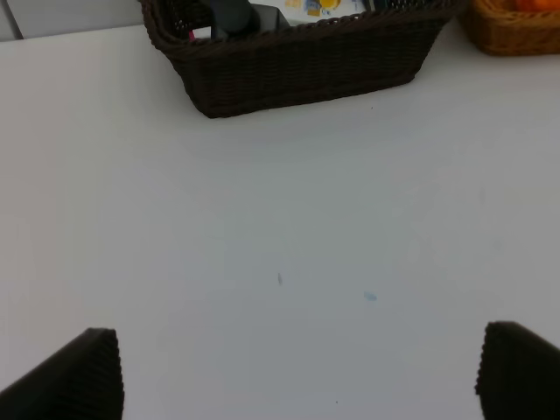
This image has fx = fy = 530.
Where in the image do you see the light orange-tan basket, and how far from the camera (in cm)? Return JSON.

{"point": [511, 31], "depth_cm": 53.5}

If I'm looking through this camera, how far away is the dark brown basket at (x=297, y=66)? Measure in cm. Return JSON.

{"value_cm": 49.1}

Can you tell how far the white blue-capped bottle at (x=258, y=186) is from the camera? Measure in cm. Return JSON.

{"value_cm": null}

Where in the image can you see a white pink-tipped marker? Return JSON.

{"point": null}

